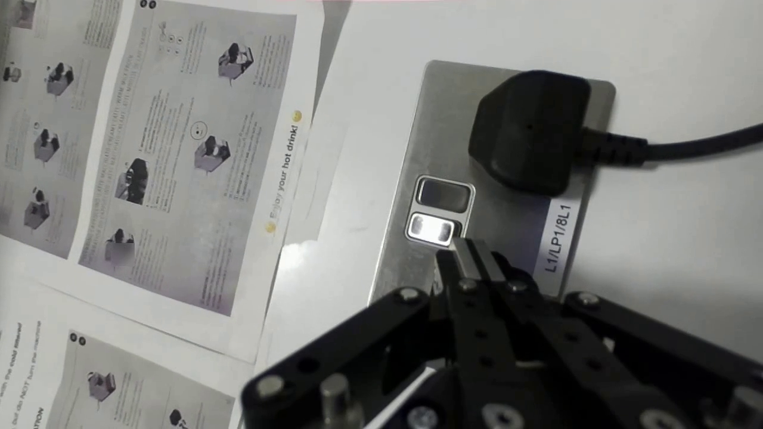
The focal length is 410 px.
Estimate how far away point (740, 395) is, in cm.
8.2
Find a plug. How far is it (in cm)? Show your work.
Location: (526, 137)
Edges: (516, 189), (539, 71)
Span in the image = sqrt((539 - 516)^2 + (189 - 71)^2) = 120 px
Actual span: about 4.9 cm
Distance = focal length * actual span / span in the image = 410 * 4.9 / 120 = 16.7 cm
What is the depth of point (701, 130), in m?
0.17
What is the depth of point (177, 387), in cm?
23.9
